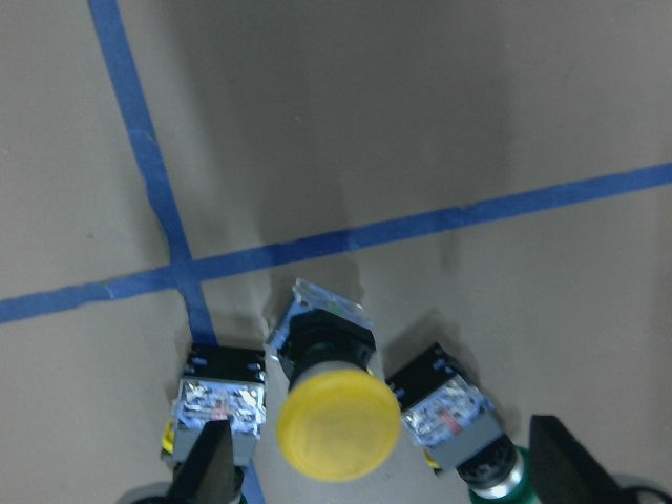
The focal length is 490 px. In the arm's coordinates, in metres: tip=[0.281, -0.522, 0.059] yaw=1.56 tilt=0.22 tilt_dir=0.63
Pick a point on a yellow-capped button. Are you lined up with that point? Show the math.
Yellow-capped button: at (339, 424)
Spot straight below the gripper: (376, 428)
Gap right in the picture ~ -0.014 m
Gap up in the picture ~ 0.012 m
Picture right, in the arm's axes = (cos(yaw), sin(yaw)) = (cos(1.56), sin(1.56)) = (0.011, 1.000)
Picture up, in the arm's axes = (-sin(yaw), cos(yaw)) = (-1.000, 0.011)
Move = gap right * picture right + gap up * picture up = -0.014 * (0.011, 1.000) + 0.012 * (-1.000, 0.011) = (-0.012, -0.014) m
Goal = tip + move = (0.281, -0.522) + (-0.012, -0.014) = (0.269, -0.536) m
Distance to move = sqrt((-0.012)**2 + (-0.014)**2) = 0.018 m
Lined up (within 0.02 m)? 0.018 < 0.02, so yes
